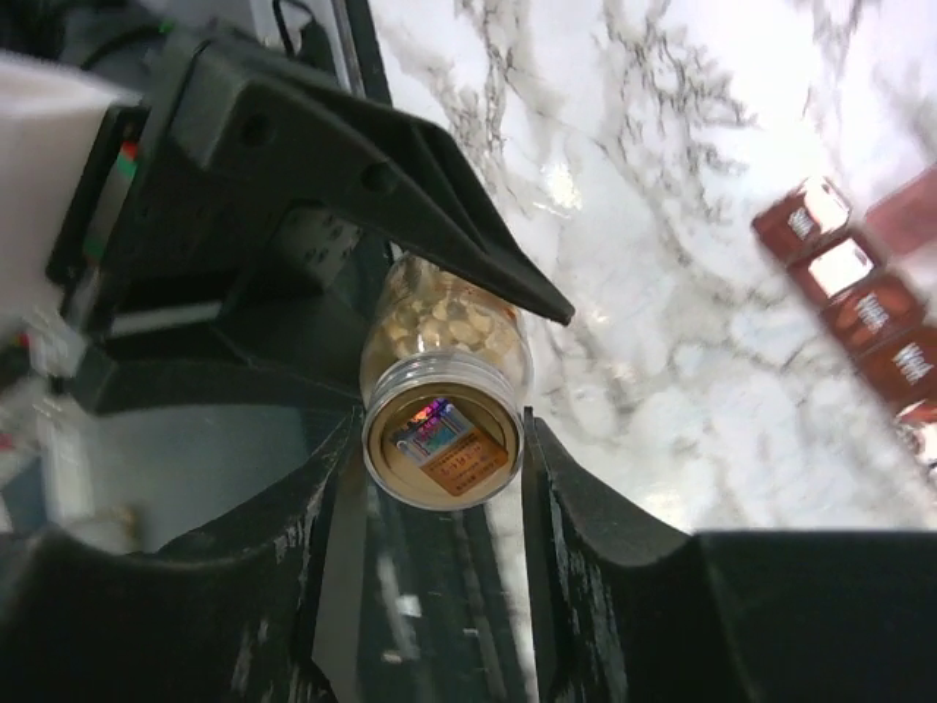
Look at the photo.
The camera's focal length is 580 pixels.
### Give me the side offset to the dark red-brown organiser strip at (x=864, y=315), measured from the fingertips.
a: 19.6 centimeters to the left
b: 19.6 centimeters to the right
b: 19.6 centimeters to the right

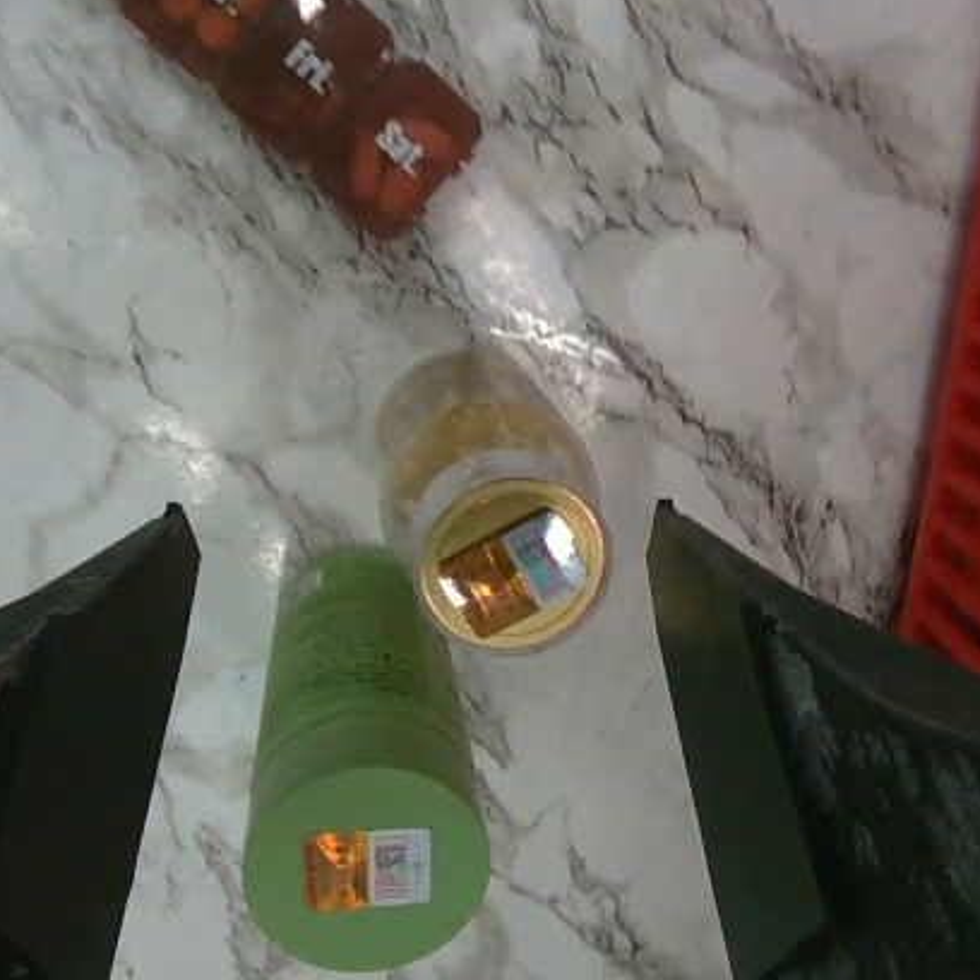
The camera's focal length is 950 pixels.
### Give me the side offset to the green bottle at (x=363, y=789), measured from the fingertips.
1.2 centimeters to the left.

